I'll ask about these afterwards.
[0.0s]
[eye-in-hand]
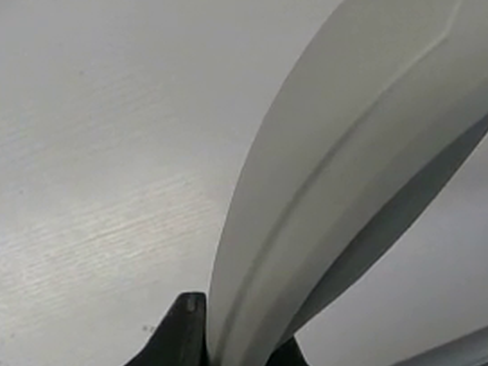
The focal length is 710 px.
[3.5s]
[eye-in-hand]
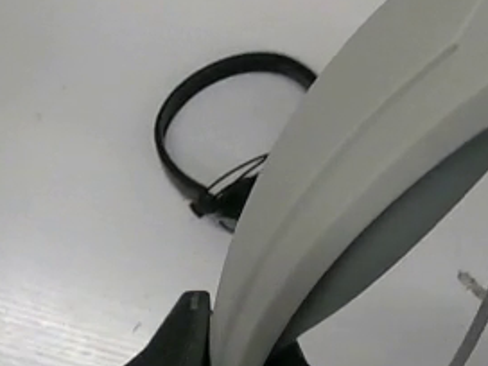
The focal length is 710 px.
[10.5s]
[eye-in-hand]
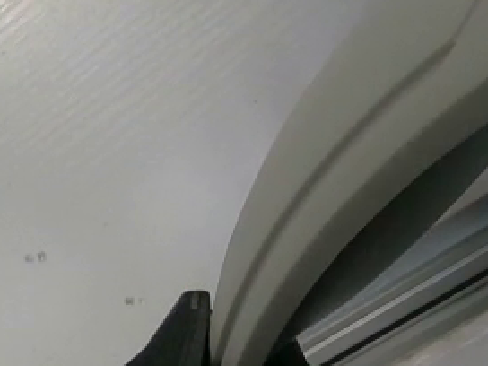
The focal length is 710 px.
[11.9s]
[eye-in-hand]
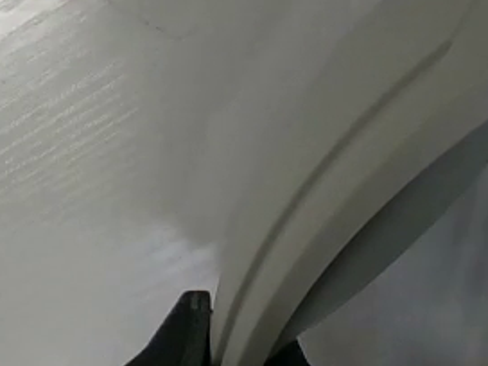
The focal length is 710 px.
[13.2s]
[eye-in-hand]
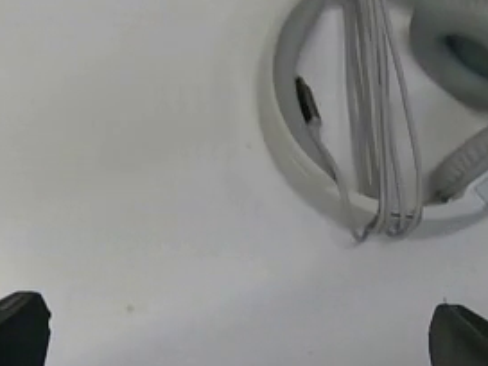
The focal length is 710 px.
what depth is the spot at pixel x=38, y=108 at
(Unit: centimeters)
45.4 centimetres

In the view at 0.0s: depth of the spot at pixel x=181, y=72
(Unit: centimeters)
48.7 centimetres

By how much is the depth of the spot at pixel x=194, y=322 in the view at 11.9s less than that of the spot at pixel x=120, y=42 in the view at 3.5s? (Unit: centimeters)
50.2 centimetres

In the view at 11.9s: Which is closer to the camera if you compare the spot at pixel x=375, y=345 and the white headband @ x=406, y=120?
the white headband @ x=406, y=120

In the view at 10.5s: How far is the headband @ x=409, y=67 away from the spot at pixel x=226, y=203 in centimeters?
18.4 centimetres

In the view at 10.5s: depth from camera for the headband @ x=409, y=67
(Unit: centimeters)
8.2 centimetres

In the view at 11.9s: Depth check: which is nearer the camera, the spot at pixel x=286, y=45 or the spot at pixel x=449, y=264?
the spot at pixel x=286, y=45

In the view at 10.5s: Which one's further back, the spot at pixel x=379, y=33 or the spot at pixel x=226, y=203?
the spot at pixel x=226, y=203

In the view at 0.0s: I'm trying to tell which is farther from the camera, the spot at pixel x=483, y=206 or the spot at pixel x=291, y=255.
the spot at pixel x=483, y=206

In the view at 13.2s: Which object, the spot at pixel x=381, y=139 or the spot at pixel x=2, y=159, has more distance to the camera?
the spot at pixel x=381, y=139

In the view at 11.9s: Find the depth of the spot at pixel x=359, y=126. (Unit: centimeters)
8.6 centimetres

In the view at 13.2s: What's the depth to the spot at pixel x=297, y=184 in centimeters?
49.4 centimetres

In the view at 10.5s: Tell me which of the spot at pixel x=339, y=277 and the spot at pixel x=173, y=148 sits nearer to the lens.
the spot at pixel x=339, y=277

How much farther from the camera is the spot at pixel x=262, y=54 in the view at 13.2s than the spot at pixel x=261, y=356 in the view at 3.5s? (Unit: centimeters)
41.1 centimetres

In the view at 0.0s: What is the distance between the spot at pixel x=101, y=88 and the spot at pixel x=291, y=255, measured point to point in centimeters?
41.8 centimetres

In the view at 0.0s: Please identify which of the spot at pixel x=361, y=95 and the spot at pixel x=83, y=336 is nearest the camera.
the spot at pixel x=361, y=95

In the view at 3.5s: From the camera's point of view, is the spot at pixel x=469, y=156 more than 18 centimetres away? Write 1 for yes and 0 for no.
0

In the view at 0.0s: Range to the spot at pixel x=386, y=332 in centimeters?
47.0 centimetres

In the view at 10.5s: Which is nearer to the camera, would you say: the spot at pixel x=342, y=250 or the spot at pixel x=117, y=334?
the spot at pixel x=342, y=250

